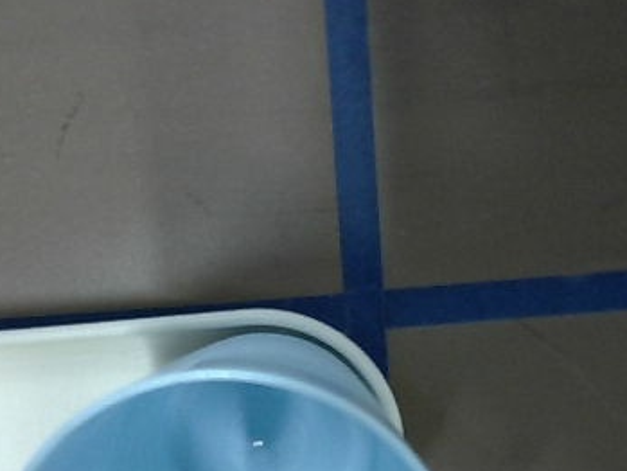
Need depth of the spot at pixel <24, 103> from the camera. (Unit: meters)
roughly 0.206 m
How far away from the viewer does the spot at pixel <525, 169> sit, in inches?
roughly 8.1 in
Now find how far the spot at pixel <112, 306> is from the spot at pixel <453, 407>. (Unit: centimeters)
roughly 9.1 cm
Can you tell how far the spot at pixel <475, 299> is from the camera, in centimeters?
roughly 20.8 cm
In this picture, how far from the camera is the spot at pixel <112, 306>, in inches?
roughly 8.3 in
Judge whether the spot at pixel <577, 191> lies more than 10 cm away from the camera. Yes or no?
yes
